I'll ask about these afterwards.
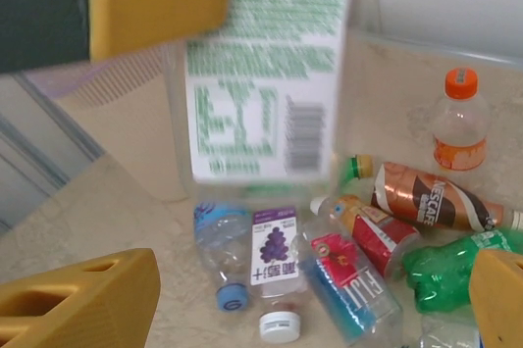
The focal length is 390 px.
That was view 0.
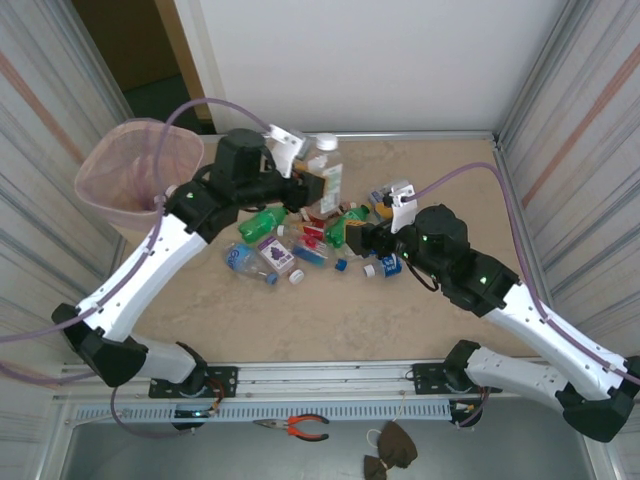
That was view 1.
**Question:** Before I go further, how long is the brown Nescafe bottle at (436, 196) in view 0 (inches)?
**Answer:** 5.8 inches

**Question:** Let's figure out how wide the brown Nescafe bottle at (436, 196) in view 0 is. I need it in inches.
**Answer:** 1.9 inches

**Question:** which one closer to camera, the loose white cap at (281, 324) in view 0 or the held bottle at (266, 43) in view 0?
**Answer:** the held bottle

